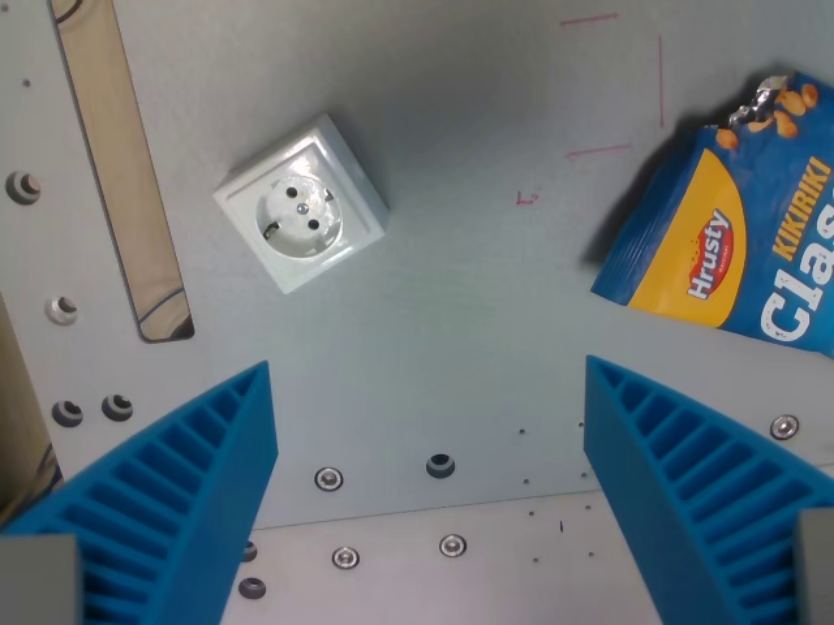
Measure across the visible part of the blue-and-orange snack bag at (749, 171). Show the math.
Actual size ≈ 13.0 cm
Edge pixels: (711, 326), (773, 76)
Size in pixels = √((773 - 711)² + (326 - 76)²) = 258 px
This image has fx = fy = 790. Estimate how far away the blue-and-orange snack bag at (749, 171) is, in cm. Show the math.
Distance = focal length × actual size / size in pixels = 790 × 13.0 / 258 = 39.8 cm
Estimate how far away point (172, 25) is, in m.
0.391
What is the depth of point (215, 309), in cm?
45.4
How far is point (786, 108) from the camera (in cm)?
38.0
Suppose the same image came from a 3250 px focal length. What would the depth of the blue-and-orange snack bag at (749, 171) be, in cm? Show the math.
Distance = focal length × actual size / size in pixels = 3250 × 13.0 / 258 = 163.8 cm
